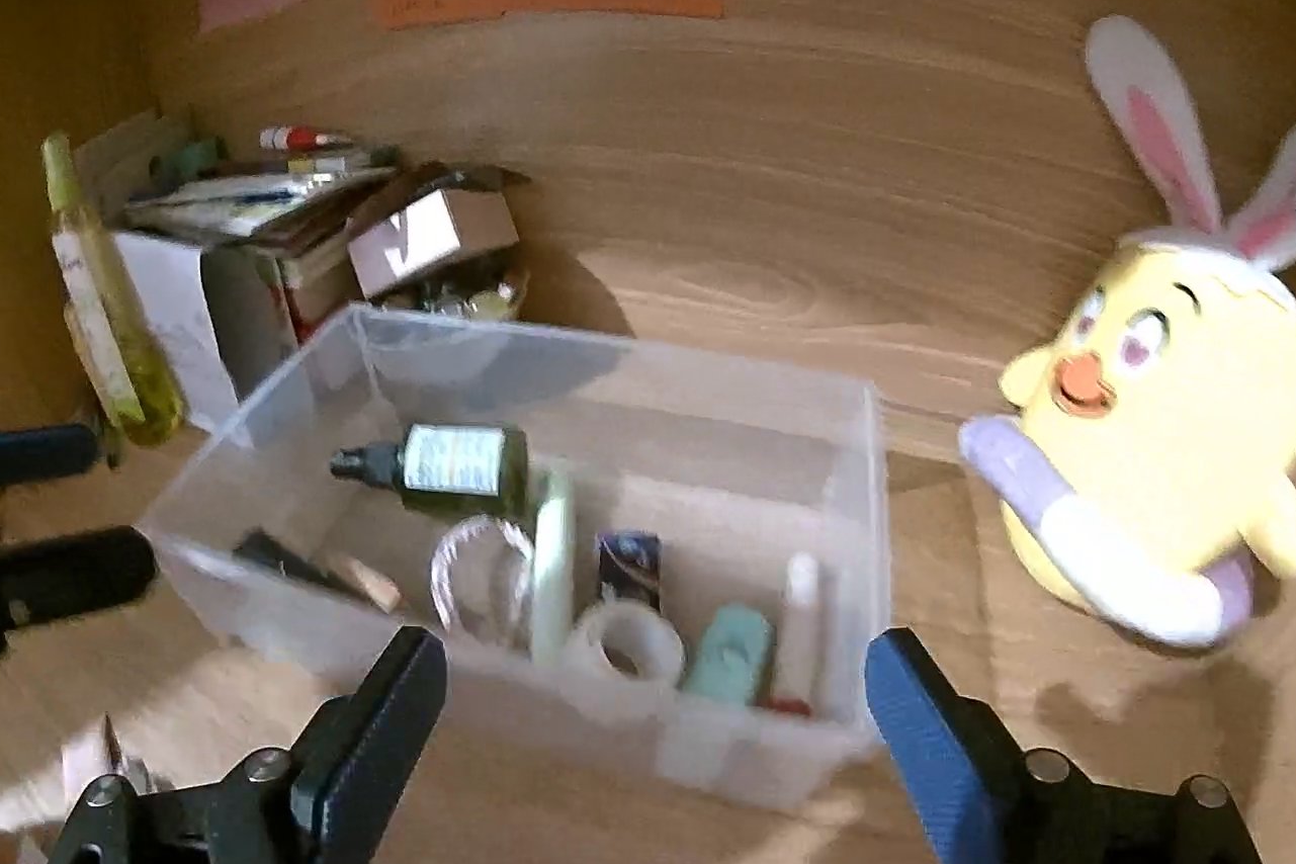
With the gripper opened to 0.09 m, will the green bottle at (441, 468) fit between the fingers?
Yes.
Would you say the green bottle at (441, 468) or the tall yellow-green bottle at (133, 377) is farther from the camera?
tall yellow-green bottle
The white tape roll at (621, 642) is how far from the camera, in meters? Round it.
0.22
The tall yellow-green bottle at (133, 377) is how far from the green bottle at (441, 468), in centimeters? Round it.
25
